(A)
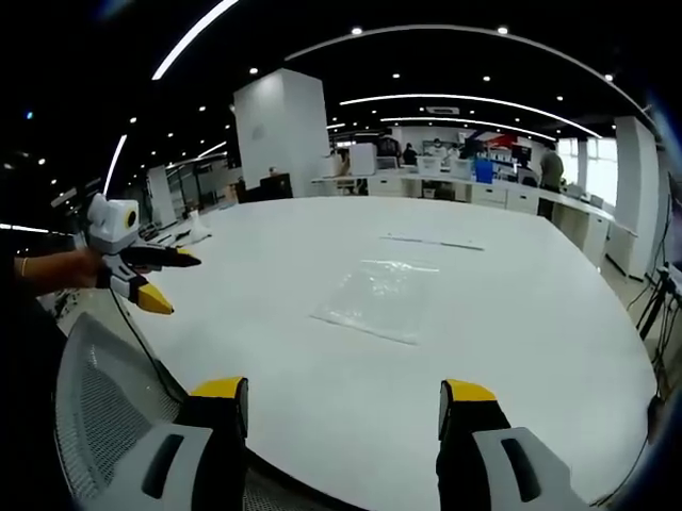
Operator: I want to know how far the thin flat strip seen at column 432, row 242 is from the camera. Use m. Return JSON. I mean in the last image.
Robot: {"estimate_m": 0.57}
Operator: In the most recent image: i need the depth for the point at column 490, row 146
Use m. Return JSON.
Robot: {"estimate_m": 4.08}
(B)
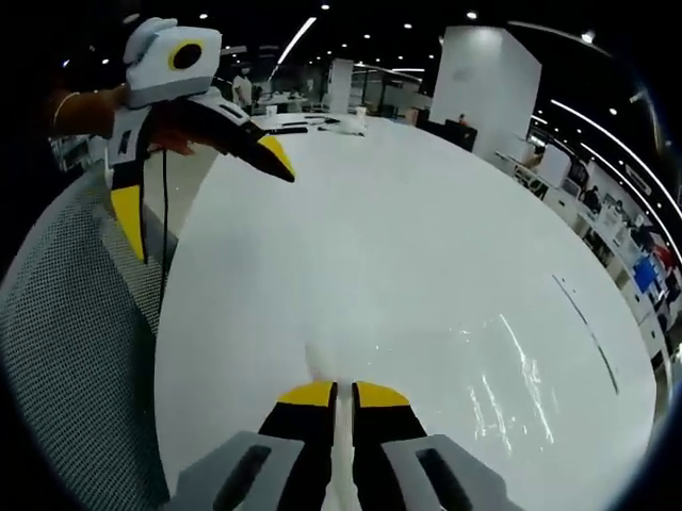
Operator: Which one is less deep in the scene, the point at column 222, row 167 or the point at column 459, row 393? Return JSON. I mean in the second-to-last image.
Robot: {"estimate": "point at column 459, row 393"}
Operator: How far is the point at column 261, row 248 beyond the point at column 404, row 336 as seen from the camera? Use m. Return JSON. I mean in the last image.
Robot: {"estimate_m": 0.06}
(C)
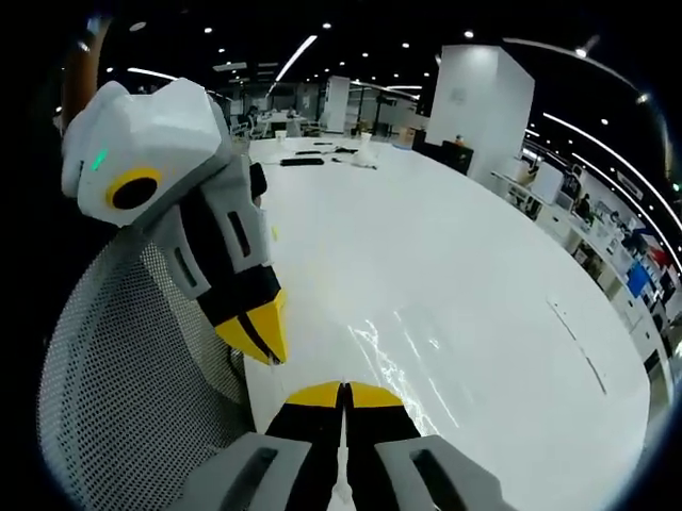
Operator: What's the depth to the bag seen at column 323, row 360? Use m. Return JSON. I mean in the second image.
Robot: {"estimate_m": 0.16}
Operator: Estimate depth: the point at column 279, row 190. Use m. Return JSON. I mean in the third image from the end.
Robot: {"estimate_m": 2.54}
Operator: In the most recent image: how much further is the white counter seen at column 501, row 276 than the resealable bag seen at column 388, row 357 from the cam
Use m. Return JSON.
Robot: {"estimate_m": 0.15}
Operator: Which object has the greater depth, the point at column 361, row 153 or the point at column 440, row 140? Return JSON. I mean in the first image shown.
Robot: {"estimate": "point at column 440, row 140"}
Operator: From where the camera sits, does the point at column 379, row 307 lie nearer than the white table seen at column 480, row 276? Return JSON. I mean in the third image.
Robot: {"estimate": true}
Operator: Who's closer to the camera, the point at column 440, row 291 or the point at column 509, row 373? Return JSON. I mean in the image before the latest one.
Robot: {"estimate": "point at column 509, row 373"}
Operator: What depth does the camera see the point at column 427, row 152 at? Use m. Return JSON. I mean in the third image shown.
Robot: {"estimate_m": 2.32}
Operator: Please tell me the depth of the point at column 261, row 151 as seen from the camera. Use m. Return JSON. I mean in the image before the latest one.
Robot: {"estimate_m": 0.16}
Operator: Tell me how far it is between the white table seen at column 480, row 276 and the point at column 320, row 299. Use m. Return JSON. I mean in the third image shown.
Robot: {"estimate_m": 0.31}
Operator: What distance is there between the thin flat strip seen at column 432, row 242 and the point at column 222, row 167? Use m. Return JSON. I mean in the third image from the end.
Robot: {"estimate_m": 6.07}
